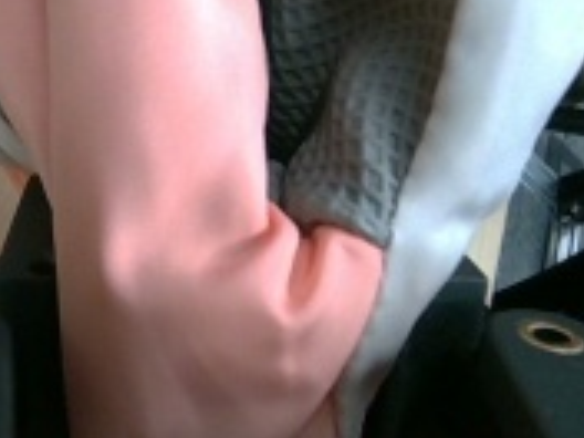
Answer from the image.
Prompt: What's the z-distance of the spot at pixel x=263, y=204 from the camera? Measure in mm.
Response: 72mm

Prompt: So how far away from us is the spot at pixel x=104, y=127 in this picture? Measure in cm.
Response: 6.6cm

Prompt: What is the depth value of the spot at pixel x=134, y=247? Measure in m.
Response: 0.067m

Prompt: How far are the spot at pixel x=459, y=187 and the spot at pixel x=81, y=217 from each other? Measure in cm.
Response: 3.7cm

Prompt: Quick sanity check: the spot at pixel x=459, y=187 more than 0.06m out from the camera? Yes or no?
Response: yes

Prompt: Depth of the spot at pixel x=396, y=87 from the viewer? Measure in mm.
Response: 74mm

